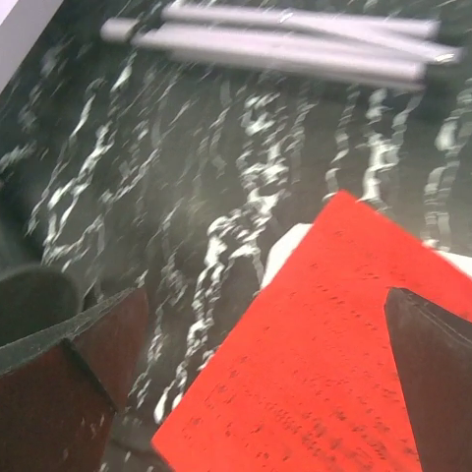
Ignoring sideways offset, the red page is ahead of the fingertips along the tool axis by 4.5 centimeters.
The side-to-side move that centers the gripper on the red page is 2.1 centimeters to the right.
